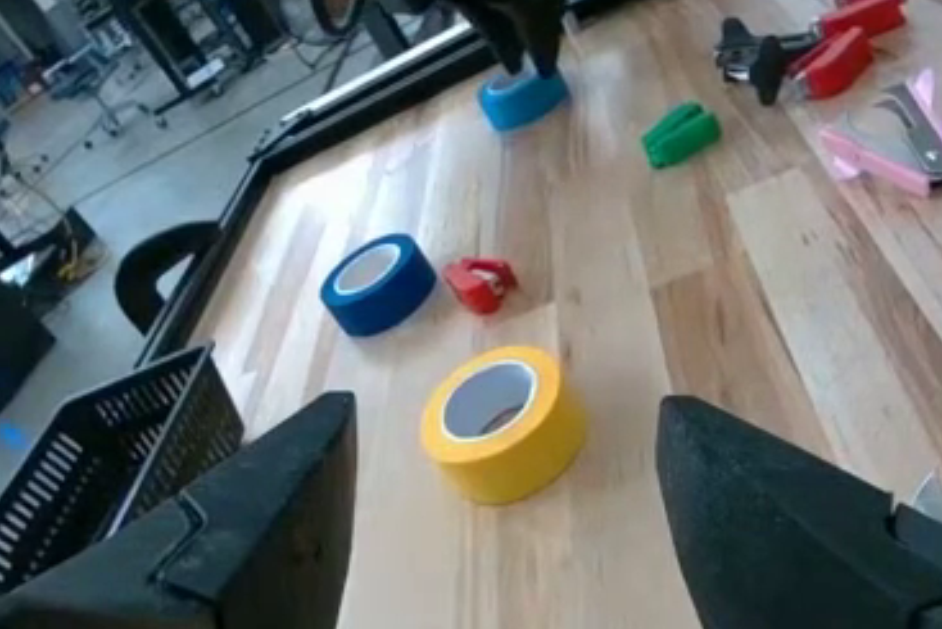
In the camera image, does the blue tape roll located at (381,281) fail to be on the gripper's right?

yes

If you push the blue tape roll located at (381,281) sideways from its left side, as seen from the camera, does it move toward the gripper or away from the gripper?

toward the gripper

